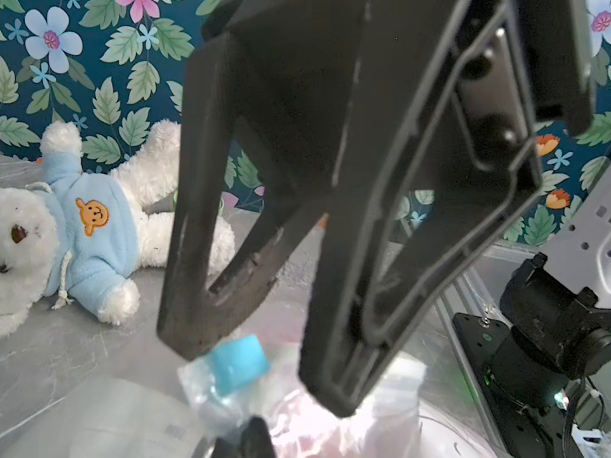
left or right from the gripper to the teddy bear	left
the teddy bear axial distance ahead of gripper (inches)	12
